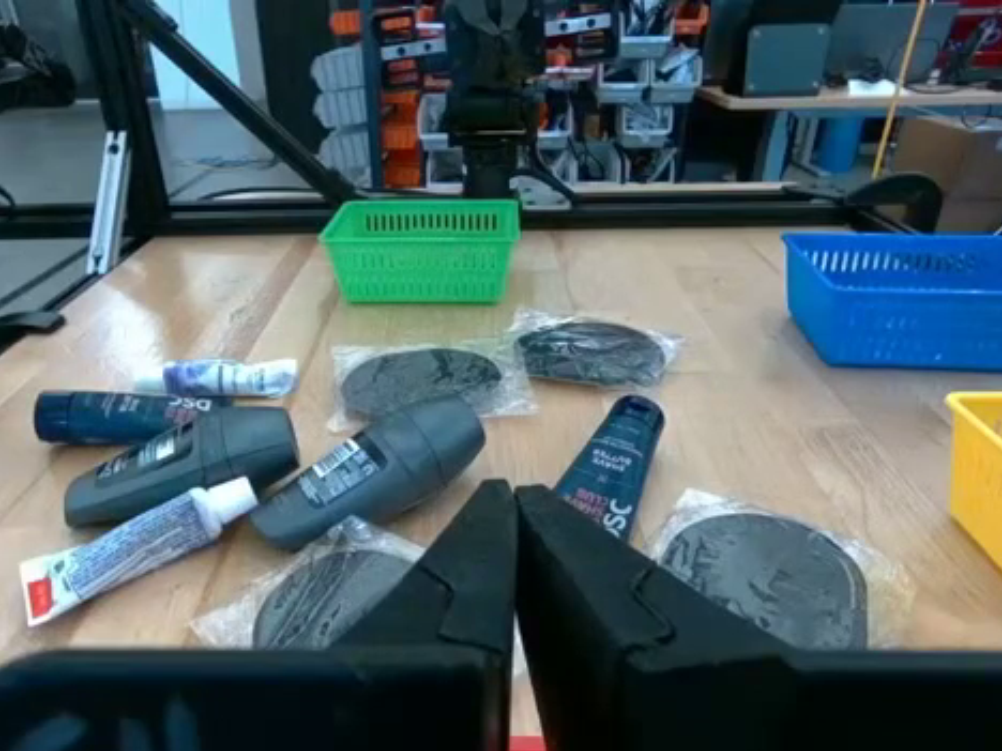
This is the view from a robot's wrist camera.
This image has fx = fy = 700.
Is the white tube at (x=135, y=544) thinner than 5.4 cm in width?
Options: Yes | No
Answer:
Yes
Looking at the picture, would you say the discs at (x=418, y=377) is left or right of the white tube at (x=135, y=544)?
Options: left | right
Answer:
right
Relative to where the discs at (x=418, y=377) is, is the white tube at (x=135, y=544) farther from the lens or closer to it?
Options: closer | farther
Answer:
closer
